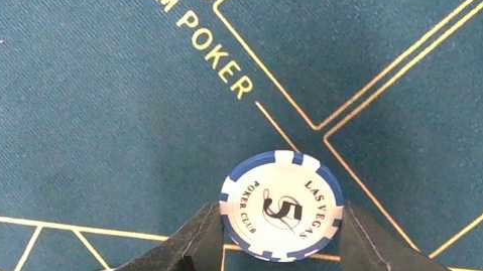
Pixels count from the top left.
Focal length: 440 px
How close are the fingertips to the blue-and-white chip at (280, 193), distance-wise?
It's 1.3 cm.
